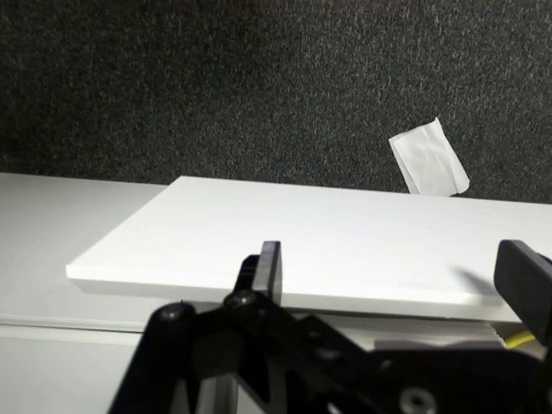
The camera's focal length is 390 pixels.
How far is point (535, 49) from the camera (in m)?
0.933
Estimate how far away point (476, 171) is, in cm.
102.0
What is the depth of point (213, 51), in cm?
92.4
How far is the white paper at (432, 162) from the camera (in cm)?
96.1
